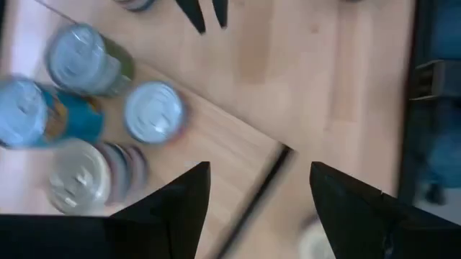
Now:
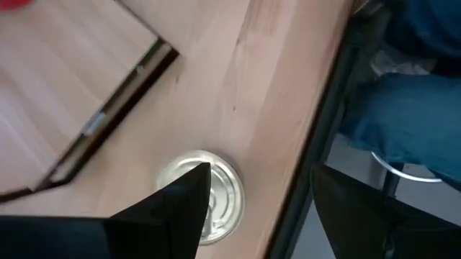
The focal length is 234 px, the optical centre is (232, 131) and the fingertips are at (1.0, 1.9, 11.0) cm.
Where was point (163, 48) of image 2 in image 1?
[279, 148]
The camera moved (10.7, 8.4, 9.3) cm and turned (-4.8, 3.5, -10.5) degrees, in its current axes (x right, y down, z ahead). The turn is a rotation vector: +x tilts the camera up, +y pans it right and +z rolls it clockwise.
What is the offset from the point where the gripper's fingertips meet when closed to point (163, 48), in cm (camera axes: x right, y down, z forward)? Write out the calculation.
Match in image 1: (279, 148)
Lens distortion: small
With the camera's turn undone = (279, 148) rotated by (4.8, -3.5, 10.5) degrees = (262, 135)
Disparity in x = 262 - 163 = 99 px
Pixels from centre = 262 - 232 = 30 px
Depth = (focal length * move right - pixels from centre * move ahead) / disparity = (234 * 10.7 - 30 * 9.3) / 99 = (2503.8 - 279) / 99 = 2224.8 / 99 = 22.5 cm
Right of the camera = (x - centre x) * depth / focal length = (163 - 232) * 22.5 / 234 = -6.6 cm
Down from the camera = (y - centre y) * depth / focal length = (48 - 131) * 22.5 / 234 = -8.0 cm
From the fingertips = (right, down, depth) - fingertips = (-6.6, -8.0, 22.5) - (1.0, 1.9, 11.0) = (-7.6, -9.9, 11.5) cm
Is that point where the fingertips would close? no
